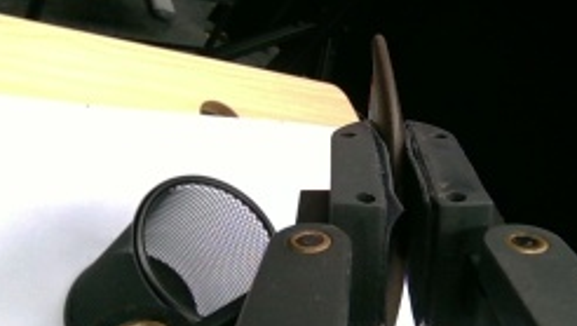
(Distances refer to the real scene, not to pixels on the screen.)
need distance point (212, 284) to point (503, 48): 1.1 meters
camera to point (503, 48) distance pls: 1.2 meters
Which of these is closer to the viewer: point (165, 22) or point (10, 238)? point (10, 238)
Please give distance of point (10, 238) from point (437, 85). 1.2 meters
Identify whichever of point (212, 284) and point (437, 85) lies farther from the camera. point (437, 85)
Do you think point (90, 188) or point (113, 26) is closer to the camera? point (90, 188)
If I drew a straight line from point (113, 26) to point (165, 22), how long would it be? 0.2 meters
